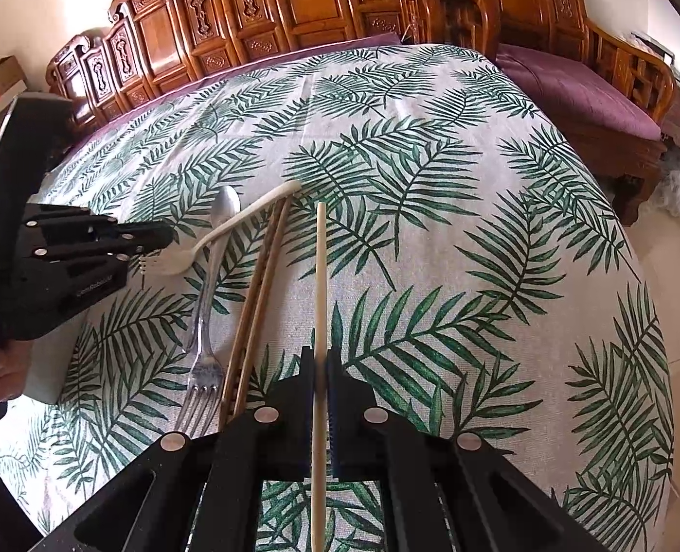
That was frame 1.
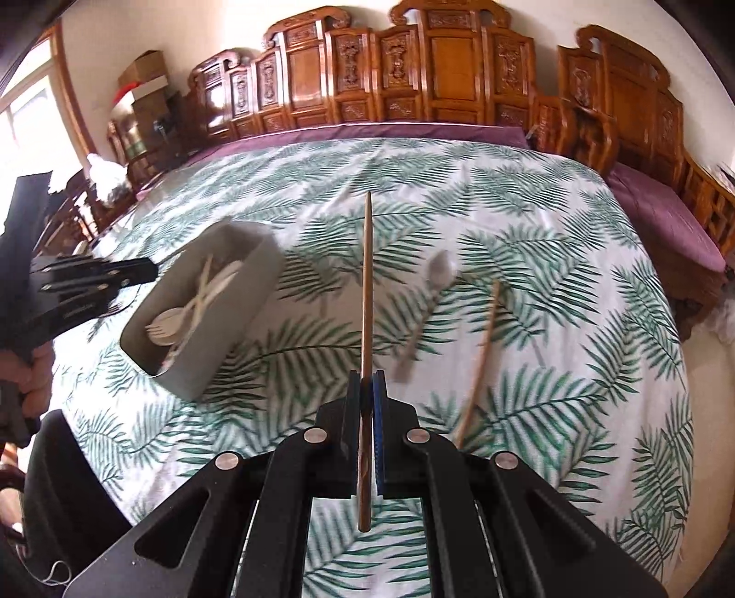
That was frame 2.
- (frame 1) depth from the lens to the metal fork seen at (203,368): 6.7 inches.
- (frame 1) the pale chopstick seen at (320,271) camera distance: 6.1 inches.
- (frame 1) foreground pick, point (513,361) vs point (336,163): Point (513,361).
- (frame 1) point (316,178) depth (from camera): 9.8 inches.
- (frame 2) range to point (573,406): 6.9 inches.
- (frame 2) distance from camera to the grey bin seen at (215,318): 9.1 inches.
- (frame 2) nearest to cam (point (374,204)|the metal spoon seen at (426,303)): The metal spoon seen at (426,303).
